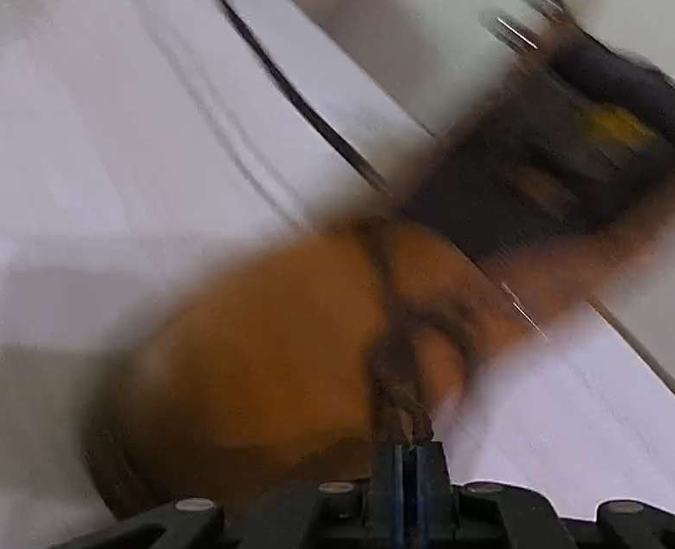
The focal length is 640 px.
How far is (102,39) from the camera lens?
0.372m

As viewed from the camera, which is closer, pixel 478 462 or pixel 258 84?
pixel 478 462

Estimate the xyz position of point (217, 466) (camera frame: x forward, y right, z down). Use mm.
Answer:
(168, -33, 51)

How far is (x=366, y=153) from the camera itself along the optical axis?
0.406m

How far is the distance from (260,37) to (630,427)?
37.5 cm

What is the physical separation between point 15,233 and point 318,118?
0.226 m

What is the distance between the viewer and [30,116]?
293mm

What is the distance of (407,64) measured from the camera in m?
1.887

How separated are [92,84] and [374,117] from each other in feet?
0.659

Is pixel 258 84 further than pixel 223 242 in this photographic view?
Yes

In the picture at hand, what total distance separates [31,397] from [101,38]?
26.3 centimetres

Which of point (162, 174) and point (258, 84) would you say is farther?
point (258, 84)

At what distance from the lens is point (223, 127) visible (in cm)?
35.6

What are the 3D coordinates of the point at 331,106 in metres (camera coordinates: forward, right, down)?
(0.432, -0.005, -0.115)

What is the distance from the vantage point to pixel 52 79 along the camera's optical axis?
0.321 meters

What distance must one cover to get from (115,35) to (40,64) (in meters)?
0.070

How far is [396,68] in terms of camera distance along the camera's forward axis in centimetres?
191.6

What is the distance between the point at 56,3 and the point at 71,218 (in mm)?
214

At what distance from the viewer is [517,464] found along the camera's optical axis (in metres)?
0.279

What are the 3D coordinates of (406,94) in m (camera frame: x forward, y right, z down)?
(1.920, 0.204, -0.550)

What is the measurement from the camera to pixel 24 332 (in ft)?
0.692
